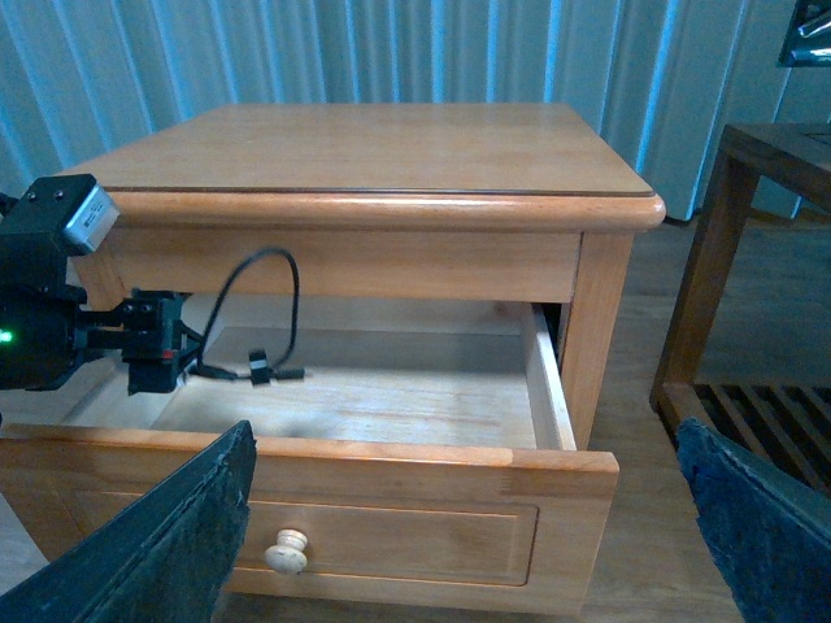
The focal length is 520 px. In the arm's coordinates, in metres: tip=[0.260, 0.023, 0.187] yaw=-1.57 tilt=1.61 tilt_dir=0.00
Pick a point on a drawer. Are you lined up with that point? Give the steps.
Drawer: pixel (391, 457)
Going straight down, the gripper lands: below the image
Gap right in the image ≈ -0.025 m
Gap up in the image ≈ 0.129 m
Image right, in the arm's axes = (cos(yaw), sin(yaw)) = (cos(-1.57), sin(-1.57)) = (0.001, -1.000)
Image up, in the arm's axes = (-sin(yaw), cos(yaw)) = (1.000, 0.001)
Move = gap right × image right + gap up × image up = -0.025 × (0.001, -1.000) + 0.129 × (1.000, 0.001) = (0.129, 0.025) m
Goal = tip + move = (0.260, 0.023) + (0.129, 0.025) = (0.389, 0.048) m
Length of the move = √(0.129² + 0.025²) = 0.131 m
Lined up (within 0.02 m)? 0.131 ≥ 0.02, so no
